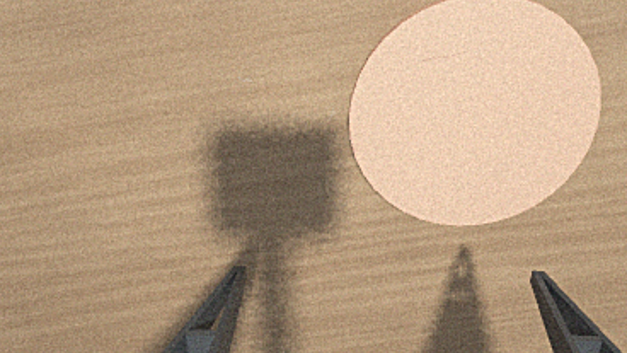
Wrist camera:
depth from camera for the surface at x=544, y=249
I need it in inches. Answer in a sentence.
Answer:
The distance from the camera to the surface at x=544, y=249 is 9.6 inches.
What's the z-distance of the coaster near x=474, y=108 from the camera? I need it in inches. Answer in a sentence.
Answer:
The photo places the coaster near x=474, y=108 at a depth of 8.2 inches.
Tell me how far into the scene the surface at x=581, y=166 sits, measured from the camera. I need it in inches. Answer in a sentence.
Answer:
The camera depth at the surface at x=581, y=166 is 8.8 inches.
Work out how far the surface at x=559, y=5 is from the camera's viewpoint. I need it in inches. Answer in a sentence.
Answer:
The depth of the surface at x=559, y=5 is 7.5 inches.
Find the real distance, not the image one, between the surface at x=559, y=5 and the coaster near x=474, y=108. I need it in inches. Answer in a sentence.
Answer:
The surface at x=559, y=5 and the coaster near x=474, y=108 are 1.9 inches apart.
Given 10 inches, is the surface at x=588, y=38 nearer the camera than that? Return a boolean.
Answer:
true
Not the pixel distance, the real one: how far is the surface at x=431, y=157 from the surface at x=16, y=186? I need it in inches. Reply in plain English.
Answer:
Straight-line distance, the surface at x=431, y=157 to the surface at x=16, y=186: 6.9 inches.
